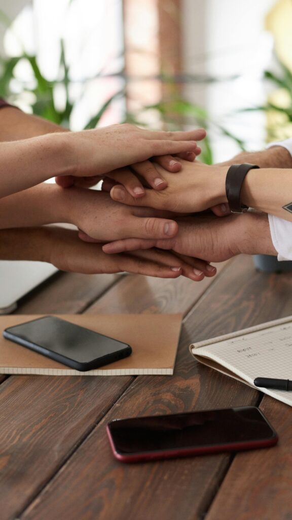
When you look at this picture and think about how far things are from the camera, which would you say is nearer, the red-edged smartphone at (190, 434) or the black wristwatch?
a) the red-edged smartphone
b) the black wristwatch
a
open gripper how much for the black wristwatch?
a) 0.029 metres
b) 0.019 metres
b
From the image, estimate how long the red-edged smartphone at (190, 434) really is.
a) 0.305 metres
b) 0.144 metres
b
